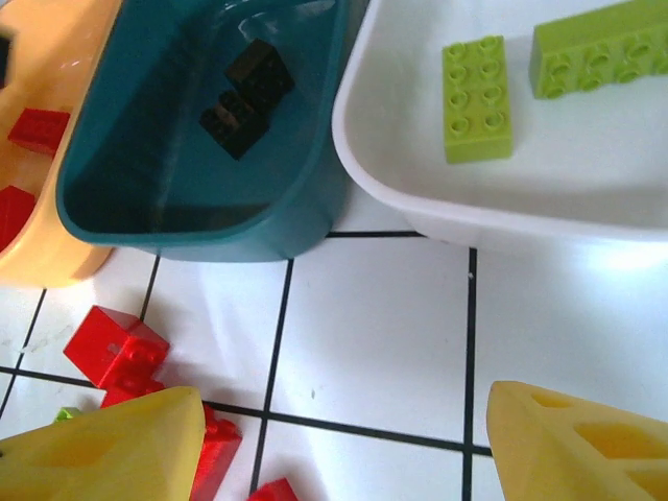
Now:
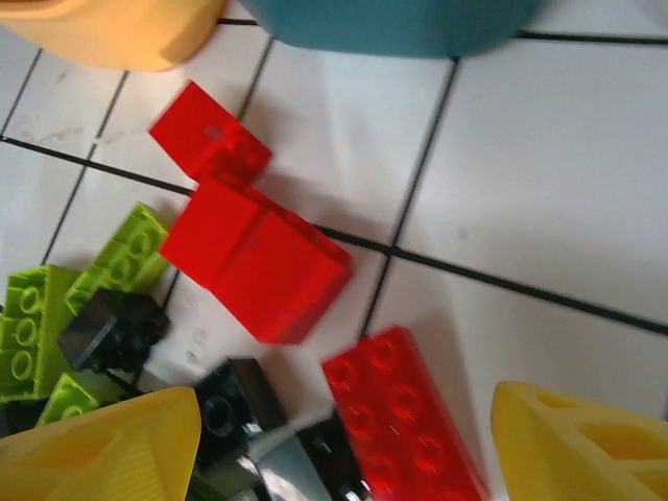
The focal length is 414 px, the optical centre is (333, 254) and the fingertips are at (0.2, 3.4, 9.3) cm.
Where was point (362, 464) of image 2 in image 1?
out of view
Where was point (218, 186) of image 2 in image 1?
[121, 393]
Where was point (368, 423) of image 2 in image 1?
out of view
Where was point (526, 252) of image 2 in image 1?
[357, 400]
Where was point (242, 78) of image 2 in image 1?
[141, 282]
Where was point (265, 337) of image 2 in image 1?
out of view
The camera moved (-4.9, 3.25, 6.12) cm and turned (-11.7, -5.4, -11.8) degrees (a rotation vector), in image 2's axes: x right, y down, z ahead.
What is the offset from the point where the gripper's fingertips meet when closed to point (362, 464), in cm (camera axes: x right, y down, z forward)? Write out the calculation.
Match in image 1: out of view, so can't triangulate
Depth ≈ 13.1 cm
Right of the camera = (x - centre x) * depth / focal length = (362 - 333) * 13.1 / 414 = 0.9 cm
Down from the camera = (y - centre y) * depth / focal length = (464 - 254) * 13.1 / 414 = 6.6 cm
Offset = (right, down, depth) - fingertips = (0.9, 6.6, 13.1) - (0.2, 3.4, 9.3) = (0.7, 3.2, 3.8) cm
Is that point where the fingertips would close? no
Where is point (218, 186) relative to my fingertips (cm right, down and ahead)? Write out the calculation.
Match in image 1: (121, 393)
Lens distortion: small
Without the rotation = (121, 393) rotated by (11.7, 5.4, 11.8) degrees = (161, 262)
Parallax in y = 262 - 186 = 76 px
Pixels from centre = 262 - 254 = 8 px
Depth = (focal length * move down - pixels from centre * move ahead) / parallax = (414 * 3.25 - 8 * 6.12) / 76 = (1345.5 - 48.96) / 76 = 1296.54 / 76 = 17.1 cm
Right of the camera = (x - centre x) * depth / focal length = (218 - 333) * 17.1 / 414 = -4.8 cm
Down from the camera = (y - centre y) * depth / focal length = (186 - 254) * 17.1 / 414 = -2.8 cm
Offset = (right, down, depth) - fingertips = (-4.8, -2.8, 17.1) - (0.2, 3.4, 9.3) = (-5.0, -6.2, 7.8) cm
Is that point where the fingertips would close? no
